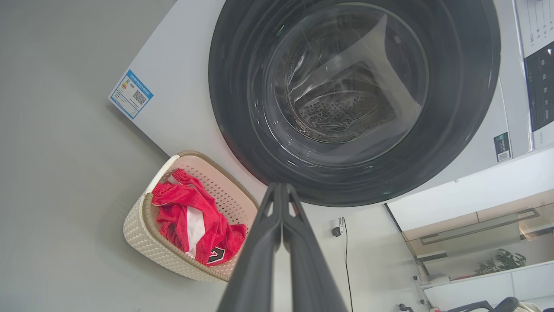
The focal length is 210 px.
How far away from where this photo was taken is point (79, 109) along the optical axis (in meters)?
0.409

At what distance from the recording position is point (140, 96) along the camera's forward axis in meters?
0.420

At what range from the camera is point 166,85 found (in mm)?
398

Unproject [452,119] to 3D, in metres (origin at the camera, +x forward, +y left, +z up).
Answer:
(0.321, -0.271, 0.051)

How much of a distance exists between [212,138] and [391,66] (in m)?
0.358

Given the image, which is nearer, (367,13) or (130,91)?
(367,13)

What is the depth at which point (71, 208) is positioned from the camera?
33.6 centimetres

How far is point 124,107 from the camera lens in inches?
17.40

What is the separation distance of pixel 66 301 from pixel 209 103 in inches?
14.68

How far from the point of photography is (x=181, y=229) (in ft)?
1.240

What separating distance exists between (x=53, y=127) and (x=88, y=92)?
0.365 ft

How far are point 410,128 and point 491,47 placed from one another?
0.155 m

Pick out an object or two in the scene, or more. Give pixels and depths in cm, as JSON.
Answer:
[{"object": "door", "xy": [243, 129], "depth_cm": 39.2}, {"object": "basket", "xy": [143, 238], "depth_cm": 30.5}]

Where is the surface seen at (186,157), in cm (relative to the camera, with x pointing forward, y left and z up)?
(42.2, 18.0, -1.1)

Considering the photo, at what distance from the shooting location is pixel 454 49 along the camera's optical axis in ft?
0.932

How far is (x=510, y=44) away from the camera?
266 millimetres

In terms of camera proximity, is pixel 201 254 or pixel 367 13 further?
pixel 201 254
